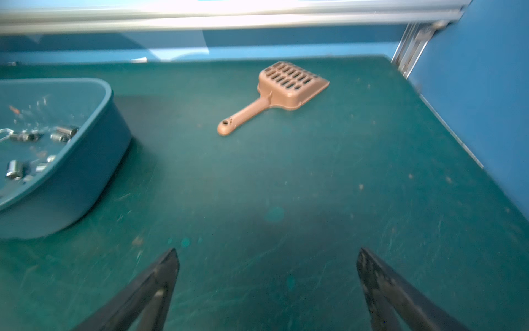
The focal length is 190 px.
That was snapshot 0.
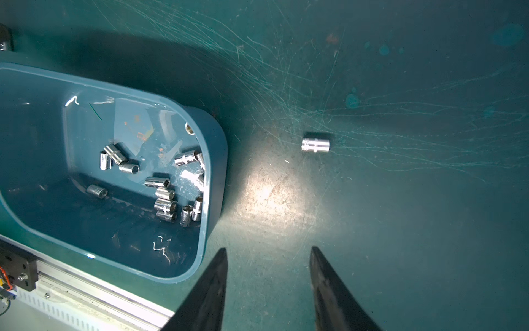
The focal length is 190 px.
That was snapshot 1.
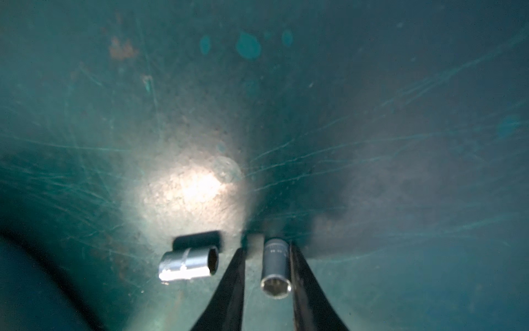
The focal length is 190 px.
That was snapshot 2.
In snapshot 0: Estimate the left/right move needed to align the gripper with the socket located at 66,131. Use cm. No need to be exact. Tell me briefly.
Approximately 29 cm to the left.
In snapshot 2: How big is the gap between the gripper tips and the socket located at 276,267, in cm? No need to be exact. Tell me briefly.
2 cm in a straight line.
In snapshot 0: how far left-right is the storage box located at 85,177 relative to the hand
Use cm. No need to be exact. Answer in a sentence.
It comes to 18 cm to the left.
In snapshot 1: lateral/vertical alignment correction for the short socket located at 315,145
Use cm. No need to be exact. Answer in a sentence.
Translate 4 cm to the right and 2 cm up.
